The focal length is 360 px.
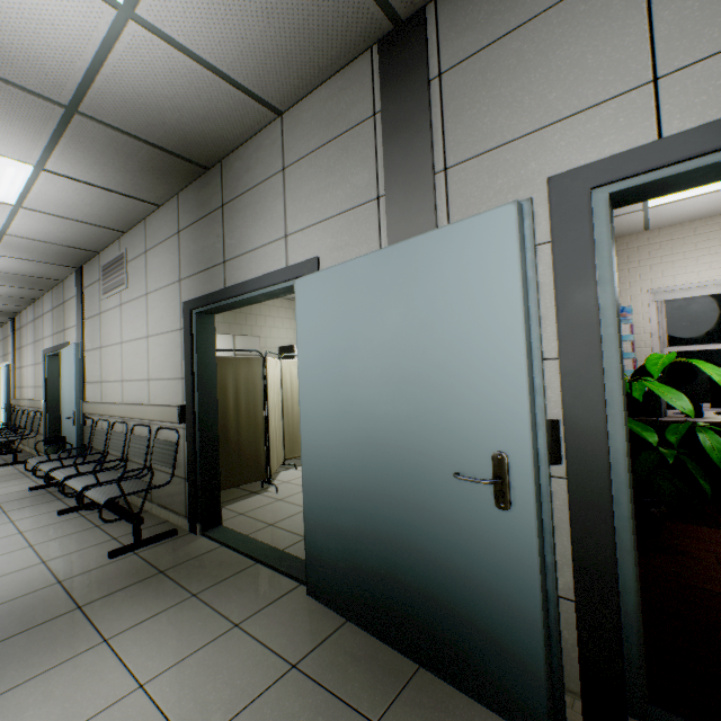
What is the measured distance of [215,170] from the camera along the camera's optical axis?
125 inches

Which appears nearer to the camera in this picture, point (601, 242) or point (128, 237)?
point (601, 242)

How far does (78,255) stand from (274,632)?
18.4 feet

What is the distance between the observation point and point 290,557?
2.79 meters

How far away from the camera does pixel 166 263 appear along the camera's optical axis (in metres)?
3.79

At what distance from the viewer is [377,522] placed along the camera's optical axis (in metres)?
1.88

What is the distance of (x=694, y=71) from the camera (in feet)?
4.03

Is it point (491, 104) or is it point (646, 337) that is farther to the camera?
point (646, 337)

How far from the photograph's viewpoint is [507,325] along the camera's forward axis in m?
1.41

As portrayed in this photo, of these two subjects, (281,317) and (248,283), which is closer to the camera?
(248,283)

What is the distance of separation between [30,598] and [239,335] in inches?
200

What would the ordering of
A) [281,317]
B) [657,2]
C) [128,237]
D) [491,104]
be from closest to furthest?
1. [657,2]
2. [491,104]
3. [128,237]
4. [281,317]

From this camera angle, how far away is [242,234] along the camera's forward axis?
9.55 feet

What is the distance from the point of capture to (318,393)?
221cm

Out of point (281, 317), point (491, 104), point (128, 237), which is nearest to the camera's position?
point (491, 104)

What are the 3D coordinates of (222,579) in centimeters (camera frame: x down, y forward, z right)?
(156, 257, -98)

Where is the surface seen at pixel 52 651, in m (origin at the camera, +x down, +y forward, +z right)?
(1.57, 1.94, -1.66)

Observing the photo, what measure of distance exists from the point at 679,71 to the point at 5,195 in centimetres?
509

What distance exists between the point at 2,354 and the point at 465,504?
14.4m

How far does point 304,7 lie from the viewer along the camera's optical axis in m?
1.83

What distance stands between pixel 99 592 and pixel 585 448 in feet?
10.3

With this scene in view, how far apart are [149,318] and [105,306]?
4.94 ft

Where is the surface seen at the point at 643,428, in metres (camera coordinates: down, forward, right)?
(0.52, 2.73, 2.14)
